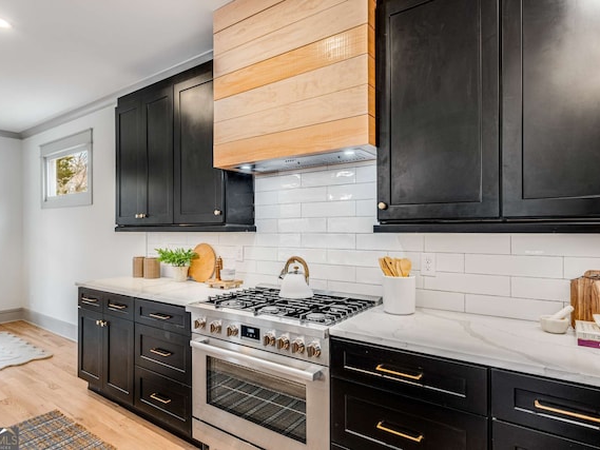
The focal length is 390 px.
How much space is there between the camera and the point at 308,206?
2.61m

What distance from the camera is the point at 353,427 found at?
170 centimetres

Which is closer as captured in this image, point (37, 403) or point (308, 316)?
point (308, 316)

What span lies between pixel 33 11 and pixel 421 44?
2.35 m

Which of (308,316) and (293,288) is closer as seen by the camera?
(308,316)

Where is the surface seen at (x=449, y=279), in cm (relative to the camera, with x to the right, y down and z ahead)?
(79, 29, 210)

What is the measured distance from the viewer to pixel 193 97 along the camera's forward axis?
275cm

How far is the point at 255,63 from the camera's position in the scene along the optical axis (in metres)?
2.24

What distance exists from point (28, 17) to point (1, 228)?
13.3 ft

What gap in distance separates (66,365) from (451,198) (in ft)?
12.9

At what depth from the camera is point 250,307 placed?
7.05 ft

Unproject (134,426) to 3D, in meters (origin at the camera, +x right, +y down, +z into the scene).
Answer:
(-1.14, 1.38, 2.66)

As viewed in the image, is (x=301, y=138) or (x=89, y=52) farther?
(x=89, y=52)

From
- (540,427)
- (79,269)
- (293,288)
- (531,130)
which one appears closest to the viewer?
(540,427)

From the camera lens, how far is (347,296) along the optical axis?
2.40 m

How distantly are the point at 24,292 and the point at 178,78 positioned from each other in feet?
15.0

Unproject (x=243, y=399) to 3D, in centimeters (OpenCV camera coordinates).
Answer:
(-31, 94, 209)

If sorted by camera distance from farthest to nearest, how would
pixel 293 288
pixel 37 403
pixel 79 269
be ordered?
pixel 79 269 → pixel 37 403 → pixel 293 288

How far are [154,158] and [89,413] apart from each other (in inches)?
77.1

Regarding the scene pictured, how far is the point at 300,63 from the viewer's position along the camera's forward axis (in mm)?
2056

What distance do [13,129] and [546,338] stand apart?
21.2 ft

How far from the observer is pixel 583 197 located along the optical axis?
146cm

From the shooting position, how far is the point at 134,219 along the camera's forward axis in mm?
3223
